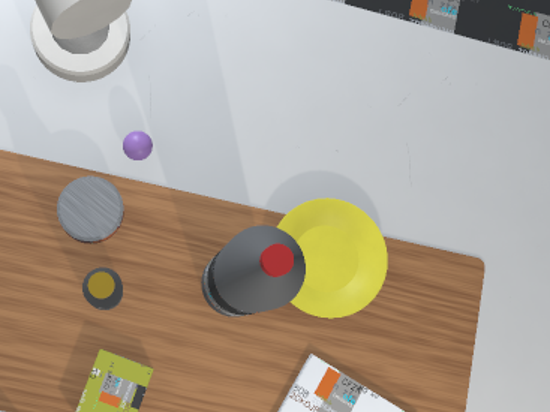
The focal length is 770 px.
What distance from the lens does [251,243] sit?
30.26 inches

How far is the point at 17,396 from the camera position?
948mm

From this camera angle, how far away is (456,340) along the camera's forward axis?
1.066m

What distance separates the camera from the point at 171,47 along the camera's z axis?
3.498 ft

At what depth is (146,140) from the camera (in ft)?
3.282

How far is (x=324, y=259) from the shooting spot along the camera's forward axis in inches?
41.23

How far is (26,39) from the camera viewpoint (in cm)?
103.0

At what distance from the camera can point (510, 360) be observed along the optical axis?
42.44 inches

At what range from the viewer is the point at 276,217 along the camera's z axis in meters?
1.049
